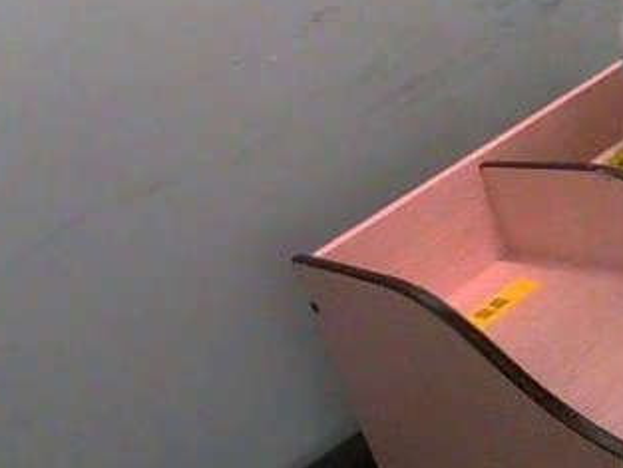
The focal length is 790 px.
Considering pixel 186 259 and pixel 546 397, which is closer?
pixel 546 397

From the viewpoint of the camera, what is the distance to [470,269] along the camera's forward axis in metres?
0.44

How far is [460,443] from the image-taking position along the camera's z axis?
34.1 centimetres

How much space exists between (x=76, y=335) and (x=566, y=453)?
0.894ft

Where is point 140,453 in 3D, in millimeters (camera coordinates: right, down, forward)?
(-103, 131, 474)

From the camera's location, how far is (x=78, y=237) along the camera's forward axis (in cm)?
43.2

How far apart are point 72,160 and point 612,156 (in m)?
0.29

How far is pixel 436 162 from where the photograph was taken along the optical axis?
1.838 ft

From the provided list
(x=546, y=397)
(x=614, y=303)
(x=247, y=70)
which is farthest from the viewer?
(x=247, y=70)

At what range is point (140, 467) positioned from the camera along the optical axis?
47.5 centimetres

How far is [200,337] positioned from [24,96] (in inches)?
7.01

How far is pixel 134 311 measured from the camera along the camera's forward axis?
456mm

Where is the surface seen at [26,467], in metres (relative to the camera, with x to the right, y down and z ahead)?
(-0.161, 0.132, 0.440)

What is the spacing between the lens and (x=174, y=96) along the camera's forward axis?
0.45 metres

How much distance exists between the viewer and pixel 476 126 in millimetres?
577

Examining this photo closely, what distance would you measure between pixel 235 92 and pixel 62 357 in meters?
0.18

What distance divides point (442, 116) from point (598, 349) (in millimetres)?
247

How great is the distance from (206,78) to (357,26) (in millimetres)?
112

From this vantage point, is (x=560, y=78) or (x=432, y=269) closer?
(x=432, y=269)

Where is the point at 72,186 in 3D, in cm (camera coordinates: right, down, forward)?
(-13.3, -2.6, 42.5)

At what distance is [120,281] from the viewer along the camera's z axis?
448mm

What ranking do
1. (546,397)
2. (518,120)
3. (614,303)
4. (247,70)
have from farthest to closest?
(518,120) > (247,70) > (614,303) > (546,397)

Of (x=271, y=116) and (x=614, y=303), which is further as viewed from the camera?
(x=271, y=116)
